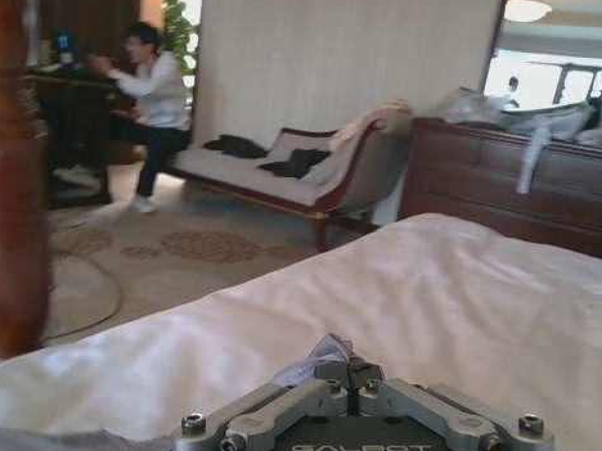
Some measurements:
Could you figure out which of the surface at (x=358, y=49) and the surface at (x=252, y=266) is farther away?

Of the pair the surface at (x=358, y=49) and the surface at (x=252, y=266), the one farther out is the surface at (x=358, y=49).

Could you figure out which of the surface at (x=589, y=443) and the surface at (x=58, y=129) is farther away?

Of the pair the surface at (x=589, y=443) and the surface at (x=58, y=129), the one farther out is the surface at (x=58, y=129).

Could you figure out which of the surface at (x=236, y=80) and the surface at (x=270, y=222) is farther away?

Of the pair the surface at (x=236, y=80) and the surface at (x=270, y=222), the one farther out is the surface at (x=236, y=80).

